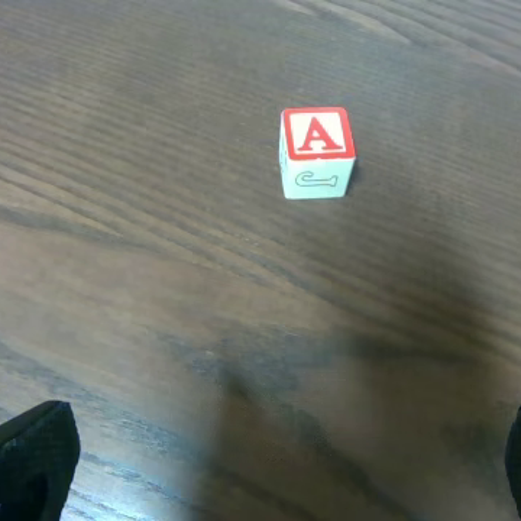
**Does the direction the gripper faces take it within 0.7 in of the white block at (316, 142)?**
No

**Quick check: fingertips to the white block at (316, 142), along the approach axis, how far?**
5.4 in.

